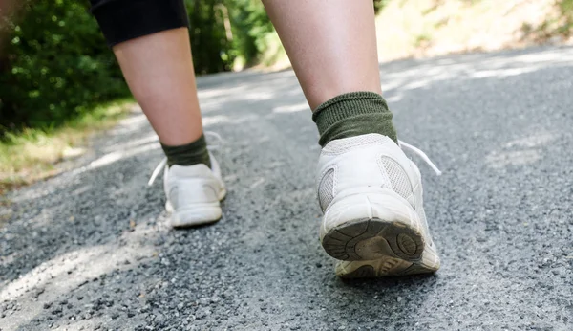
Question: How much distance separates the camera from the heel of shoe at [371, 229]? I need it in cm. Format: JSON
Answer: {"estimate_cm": 56.7}

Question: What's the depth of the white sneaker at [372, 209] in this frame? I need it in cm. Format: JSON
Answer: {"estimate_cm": 56.5}

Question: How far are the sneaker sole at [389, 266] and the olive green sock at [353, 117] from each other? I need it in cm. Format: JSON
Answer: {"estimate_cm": 14.3}

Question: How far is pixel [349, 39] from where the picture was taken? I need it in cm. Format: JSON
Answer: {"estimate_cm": 62.4}

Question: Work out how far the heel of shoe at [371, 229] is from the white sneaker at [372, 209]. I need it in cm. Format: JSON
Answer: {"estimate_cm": 1.7}

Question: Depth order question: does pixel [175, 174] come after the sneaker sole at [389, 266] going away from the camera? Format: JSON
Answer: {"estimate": true}

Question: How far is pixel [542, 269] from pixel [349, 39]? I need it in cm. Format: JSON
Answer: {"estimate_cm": 27.7}

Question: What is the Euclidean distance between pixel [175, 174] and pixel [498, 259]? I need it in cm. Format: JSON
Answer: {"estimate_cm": 42.5}

